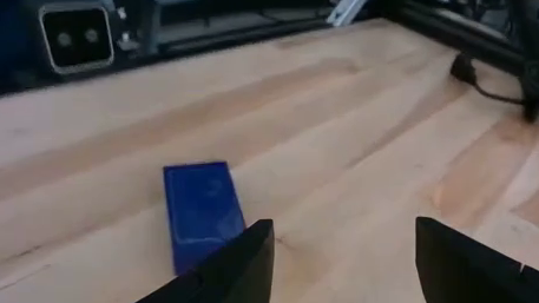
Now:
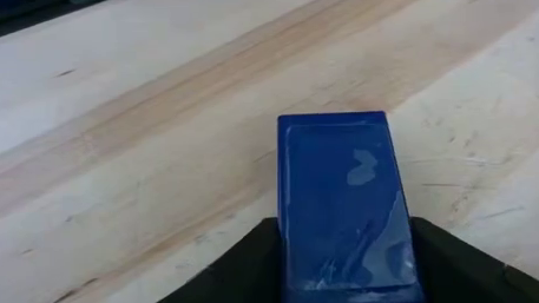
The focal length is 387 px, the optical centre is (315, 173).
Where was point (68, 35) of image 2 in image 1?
[20, 108]
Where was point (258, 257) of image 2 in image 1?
on the gripper
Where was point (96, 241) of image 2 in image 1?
[42, 226]
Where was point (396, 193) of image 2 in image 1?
[229, 198]
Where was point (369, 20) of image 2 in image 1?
[233, 114]
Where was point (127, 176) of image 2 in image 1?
[65, 192]
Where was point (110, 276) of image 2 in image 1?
[52, 244]
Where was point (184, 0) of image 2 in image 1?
[109, 93]
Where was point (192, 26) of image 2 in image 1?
[114, 109]
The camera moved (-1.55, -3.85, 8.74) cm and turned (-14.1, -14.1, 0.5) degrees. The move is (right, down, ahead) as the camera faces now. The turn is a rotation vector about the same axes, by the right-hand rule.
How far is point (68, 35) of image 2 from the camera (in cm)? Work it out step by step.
Same point in image 1: (20, 108)
Lens distortion: small
With the camera's turn undone = (20, 108) rotated by (14.1, 14.1, -0.5) degrees = (134, 23)
Shift in x = 134 - 68 = 66 px
Pixels from centre = 134 - 315 = -181 px
Depth = (focal length * move right - pixels from centre * move ahead) / shift = (387 * (-1.55) - (-181) * 8.74) / 66 = (-599.85 - (-1581.94)) / 66 = 982.09 / 66 = 14.9 cm
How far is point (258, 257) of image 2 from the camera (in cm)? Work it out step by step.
Same point in image 1: it moves with the camera, so can't triangulate
Depth by eye: about 8.0 cm
